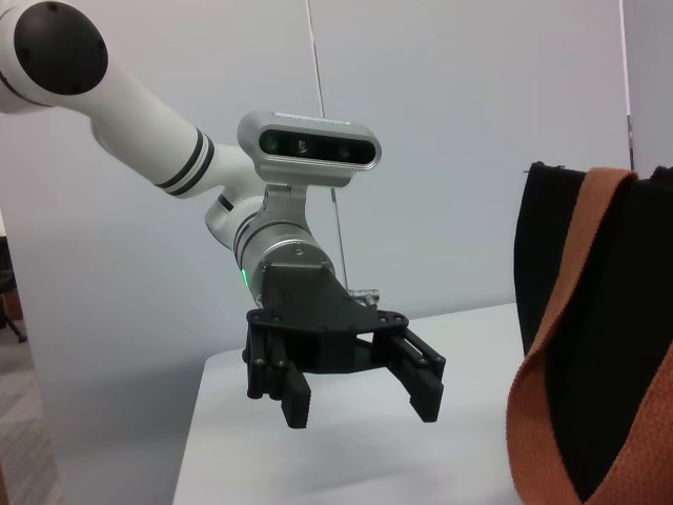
<question>How far away does point (416, 430) sit from the point where this was shot? Round it. Spell it out.</question>
<answer>Fifty-three centimetres.</answer>
<question>Is the gap between the camera and point (484, 424) smaller than 30 centimetres?</question>
<answer>No.</answer>
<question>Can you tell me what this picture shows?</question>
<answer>A white robot arm with a camera and a black two-fingered gripper reaches over a white table, with a black and reddish-brown fabric item on the right.</answer>
<question>I'm checking: the point at pixel (589, 317) further than 20 centimetres from the camera?</question>
<answer>Yes.</answer>
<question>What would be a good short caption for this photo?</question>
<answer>Robot arm with gripper over white table</answer>
